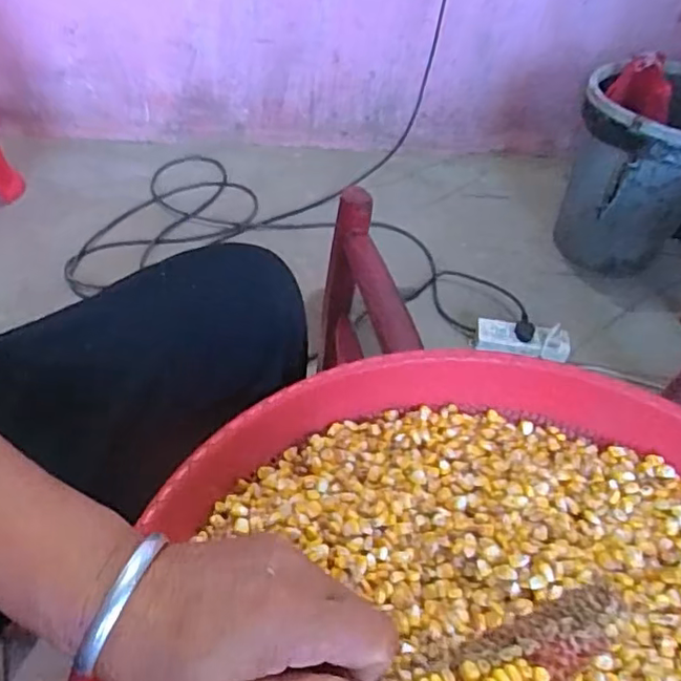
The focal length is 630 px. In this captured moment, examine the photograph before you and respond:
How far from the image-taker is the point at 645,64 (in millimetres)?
1137

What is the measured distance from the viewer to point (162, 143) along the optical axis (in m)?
1.419

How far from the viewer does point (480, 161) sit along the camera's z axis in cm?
148.8

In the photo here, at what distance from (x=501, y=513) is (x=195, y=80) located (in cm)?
121.3

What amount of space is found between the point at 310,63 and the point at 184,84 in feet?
0.905

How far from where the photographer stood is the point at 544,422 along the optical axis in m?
0.493

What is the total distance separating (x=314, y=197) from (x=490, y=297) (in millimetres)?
442

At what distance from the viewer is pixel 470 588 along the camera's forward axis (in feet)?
1.283

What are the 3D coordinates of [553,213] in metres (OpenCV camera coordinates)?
(0.444, -0.265, 1.357)

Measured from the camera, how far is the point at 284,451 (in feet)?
1.469

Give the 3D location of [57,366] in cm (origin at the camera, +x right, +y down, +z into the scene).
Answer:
(-18.4, 1.7, 39.5)

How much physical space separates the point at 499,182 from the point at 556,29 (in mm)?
322

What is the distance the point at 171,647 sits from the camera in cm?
23.0

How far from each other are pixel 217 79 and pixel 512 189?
0.684 meters

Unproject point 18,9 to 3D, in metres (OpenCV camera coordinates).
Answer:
(-0.629, -0.644, 1.204)

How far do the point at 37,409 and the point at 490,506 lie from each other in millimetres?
303

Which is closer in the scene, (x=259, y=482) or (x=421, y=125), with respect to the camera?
(x=259, y=482)

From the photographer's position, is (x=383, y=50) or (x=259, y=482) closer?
(x=259, y=482)

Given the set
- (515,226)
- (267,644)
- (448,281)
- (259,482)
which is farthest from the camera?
(515,226)

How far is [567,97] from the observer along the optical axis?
4.742 ft

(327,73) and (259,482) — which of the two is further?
(327,73)

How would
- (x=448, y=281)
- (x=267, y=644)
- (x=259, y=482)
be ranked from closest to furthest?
(x=267, y=644), (x=259, y=482), (x=448, y=281)

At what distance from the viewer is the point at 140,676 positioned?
23.0 centimetres
